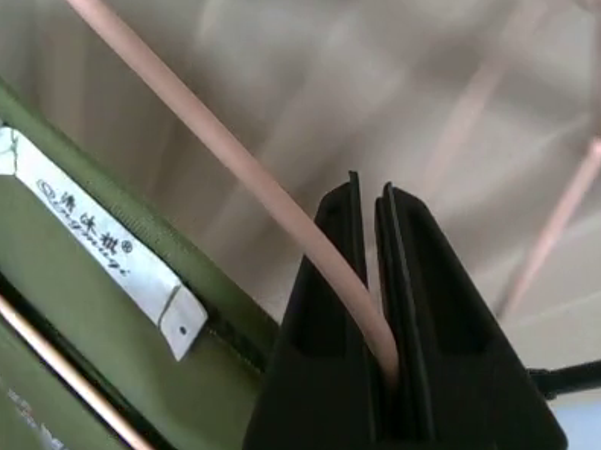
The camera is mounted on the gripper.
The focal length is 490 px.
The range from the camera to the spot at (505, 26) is 0.418 meters.
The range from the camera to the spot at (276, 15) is 0.441 meters.
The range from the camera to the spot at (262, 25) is 0.451 meters.
